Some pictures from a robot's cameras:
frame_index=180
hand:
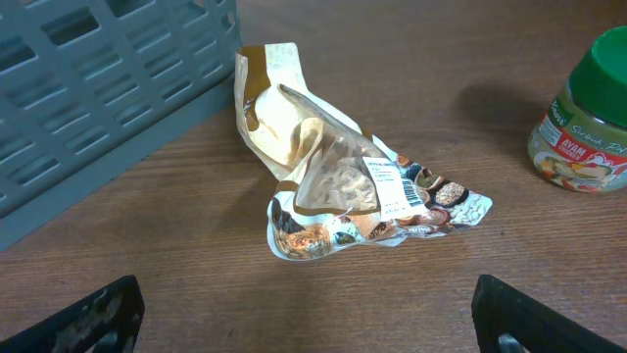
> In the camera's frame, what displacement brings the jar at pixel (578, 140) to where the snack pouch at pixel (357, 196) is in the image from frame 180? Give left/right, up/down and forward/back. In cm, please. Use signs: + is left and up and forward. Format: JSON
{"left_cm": 13.8, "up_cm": -3.3, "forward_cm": -1.9}
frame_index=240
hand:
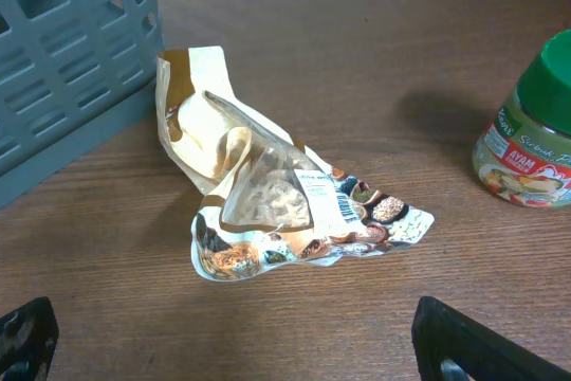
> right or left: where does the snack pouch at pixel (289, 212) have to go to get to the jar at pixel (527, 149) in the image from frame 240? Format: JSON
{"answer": "right"}
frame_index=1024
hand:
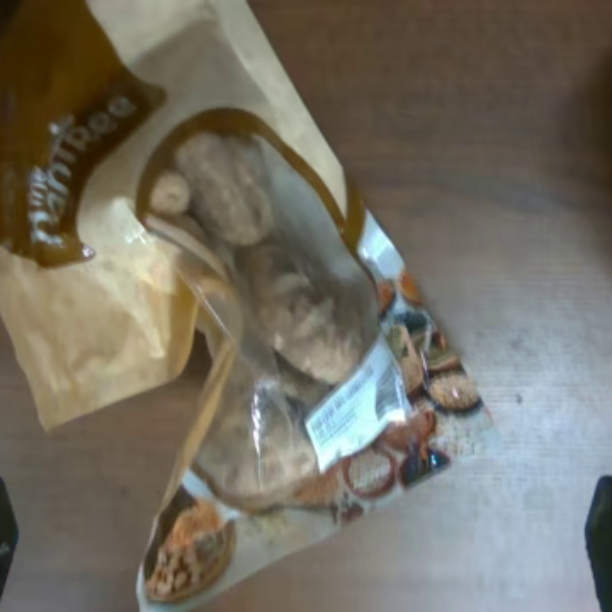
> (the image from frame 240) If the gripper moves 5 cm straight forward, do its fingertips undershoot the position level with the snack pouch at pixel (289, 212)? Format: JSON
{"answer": true}
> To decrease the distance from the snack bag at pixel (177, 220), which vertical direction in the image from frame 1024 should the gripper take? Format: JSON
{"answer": "up"}
